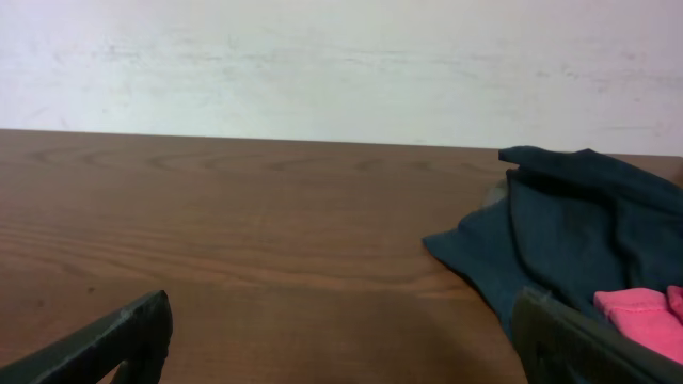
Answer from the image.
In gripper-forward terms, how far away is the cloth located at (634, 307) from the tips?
13.2 centimetres
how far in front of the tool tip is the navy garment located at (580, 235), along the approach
21.1 centimetres
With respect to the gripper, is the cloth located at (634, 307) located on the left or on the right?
right
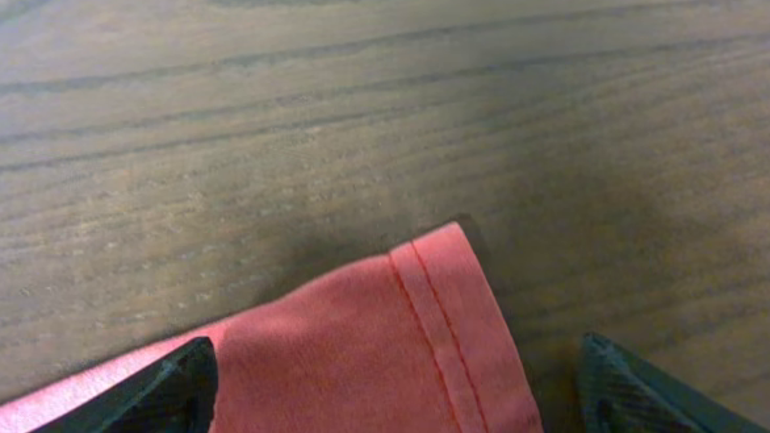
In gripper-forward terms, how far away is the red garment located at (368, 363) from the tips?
0.9 centimetres
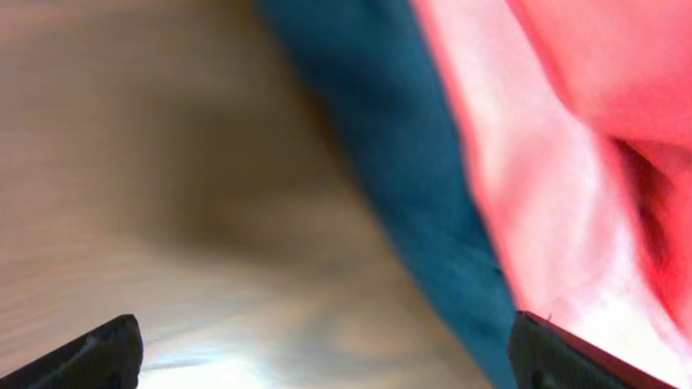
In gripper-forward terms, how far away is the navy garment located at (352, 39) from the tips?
14.0 centimetres
